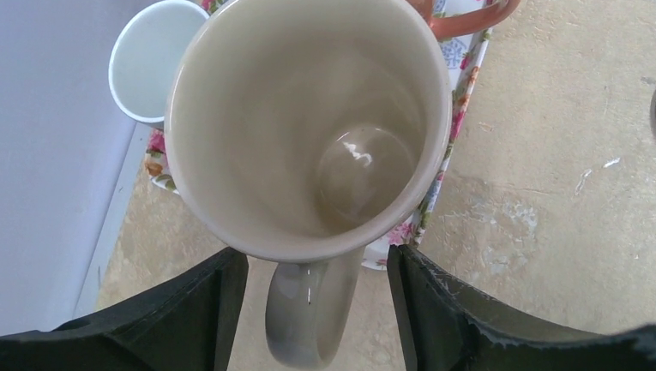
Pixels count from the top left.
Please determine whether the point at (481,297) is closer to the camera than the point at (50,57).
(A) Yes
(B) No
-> (A)
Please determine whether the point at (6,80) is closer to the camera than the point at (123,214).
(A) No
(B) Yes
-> (B)
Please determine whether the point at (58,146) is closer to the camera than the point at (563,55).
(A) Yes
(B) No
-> (B)
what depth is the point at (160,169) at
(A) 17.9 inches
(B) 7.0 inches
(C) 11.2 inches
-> (C)
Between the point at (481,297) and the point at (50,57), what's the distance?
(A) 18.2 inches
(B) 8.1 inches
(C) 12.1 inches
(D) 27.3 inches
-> (C)
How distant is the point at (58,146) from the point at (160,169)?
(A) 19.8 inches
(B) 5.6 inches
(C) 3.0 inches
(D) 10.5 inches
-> (C)
